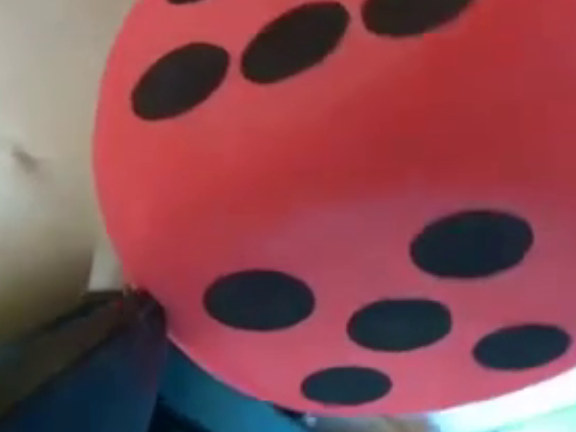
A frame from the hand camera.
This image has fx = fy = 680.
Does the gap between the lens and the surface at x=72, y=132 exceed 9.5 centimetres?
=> yes
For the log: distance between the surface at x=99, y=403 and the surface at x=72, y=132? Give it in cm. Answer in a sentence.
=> The direct distance between the surface at x=99, y=403 and the surface at x=72, y=132 works out to 12.8 centimetres.
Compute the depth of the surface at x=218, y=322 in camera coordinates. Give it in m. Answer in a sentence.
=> The distance from the camera to the surface at x=218, y=322 is 0.108 metres.
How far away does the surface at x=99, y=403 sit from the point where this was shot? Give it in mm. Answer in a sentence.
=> The surface at x=99, y=403 has a depth from the camera of 87 millimetres.
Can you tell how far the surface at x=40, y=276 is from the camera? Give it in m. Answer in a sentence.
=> From the lens, the surface at x=40, y=276 is about 0.242 metres away.
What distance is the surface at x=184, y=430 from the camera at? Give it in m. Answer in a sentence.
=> The distance between the lens and the surface at x=184, y=430 is 0.243 metres.
